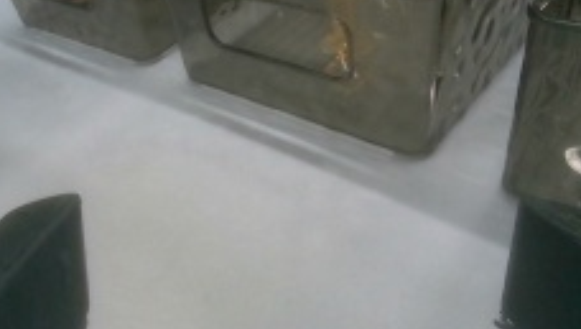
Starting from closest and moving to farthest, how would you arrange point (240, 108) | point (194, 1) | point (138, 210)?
1. point (138, 210)
2. point (194, 1)
3. point (240, 108)

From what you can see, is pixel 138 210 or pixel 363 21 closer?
pixel 363 21

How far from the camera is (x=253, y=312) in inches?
7.77

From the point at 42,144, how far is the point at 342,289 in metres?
0.19

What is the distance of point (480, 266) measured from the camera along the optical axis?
0.662 feet

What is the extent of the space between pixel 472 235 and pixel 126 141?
0.17m

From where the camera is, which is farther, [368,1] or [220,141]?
[220,141]

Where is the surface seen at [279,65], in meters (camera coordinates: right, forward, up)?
(-0.006, 0.260, 0.046)

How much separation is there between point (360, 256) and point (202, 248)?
0.06 meters

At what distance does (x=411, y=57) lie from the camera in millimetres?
213

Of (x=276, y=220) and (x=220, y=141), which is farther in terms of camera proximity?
(x=220, y=141)

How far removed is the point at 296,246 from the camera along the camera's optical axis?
218 mm

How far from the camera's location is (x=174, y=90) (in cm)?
31.3

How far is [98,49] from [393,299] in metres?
0.26

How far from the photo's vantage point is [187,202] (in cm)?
24.3

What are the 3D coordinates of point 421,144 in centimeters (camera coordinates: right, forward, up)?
(5.5, 24.0, 0.8)

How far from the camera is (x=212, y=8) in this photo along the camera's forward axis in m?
0.27

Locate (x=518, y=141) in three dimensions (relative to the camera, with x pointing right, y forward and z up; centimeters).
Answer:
(8.1, 20.6, 0.8)

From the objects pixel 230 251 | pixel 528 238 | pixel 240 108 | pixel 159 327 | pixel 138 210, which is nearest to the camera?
pixel 528 238

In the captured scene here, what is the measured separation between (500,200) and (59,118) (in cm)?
23.1

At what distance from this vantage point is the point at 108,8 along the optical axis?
322mm

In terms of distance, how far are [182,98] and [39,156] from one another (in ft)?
0.27

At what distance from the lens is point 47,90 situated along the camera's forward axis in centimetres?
33.1
